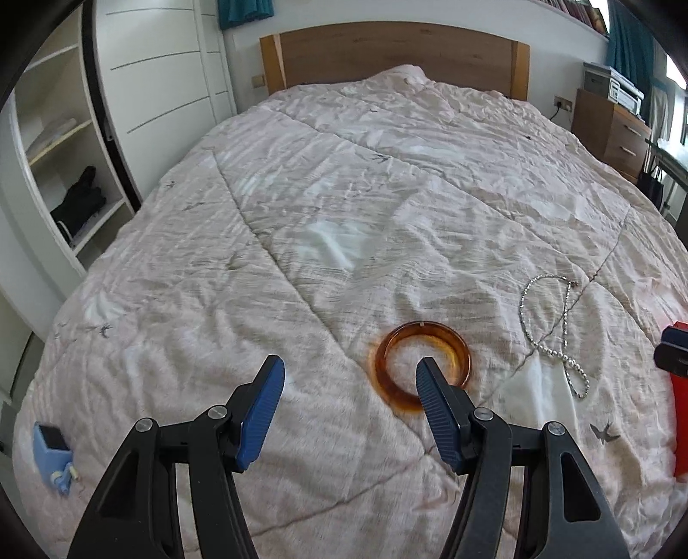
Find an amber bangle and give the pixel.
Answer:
(382, 365)

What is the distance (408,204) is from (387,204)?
2.7 cm

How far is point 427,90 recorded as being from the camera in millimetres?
805

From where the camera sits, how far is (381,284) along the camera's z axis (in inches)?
9.66

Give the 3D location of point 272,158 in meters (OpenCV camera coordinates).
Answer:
(-0.163, -0.283, 0.493)

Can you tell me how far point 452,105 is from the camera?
2.505ft

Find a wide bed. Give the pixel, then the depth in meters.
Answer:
[344,193], 0.358 meters

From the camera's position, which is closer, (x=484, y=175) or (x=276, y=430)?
(x=276, y=430)

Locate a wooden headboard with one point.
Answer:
(396, 56)

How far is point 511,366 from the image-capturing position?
17.8 centimetres

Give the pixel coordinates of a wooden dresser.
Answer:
[615,128]

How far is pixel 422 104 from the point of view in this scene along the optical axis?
0.760 meters

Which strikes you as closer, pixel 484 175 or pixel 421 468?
pixel 421 468

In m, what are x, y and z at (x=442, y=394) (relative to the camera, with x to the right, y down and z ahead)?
(0.030, 0.032, 0.077)

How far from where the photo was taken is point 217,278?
0.276 meters

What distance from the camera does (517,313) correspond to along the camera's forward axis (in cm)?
20.9

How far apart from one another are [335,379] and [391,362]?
4.5 centimetres

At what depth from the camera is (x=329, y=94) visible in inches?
34.49

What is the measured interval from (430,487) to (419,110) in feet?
3.142

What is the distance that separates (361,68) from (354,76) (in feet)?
0.209
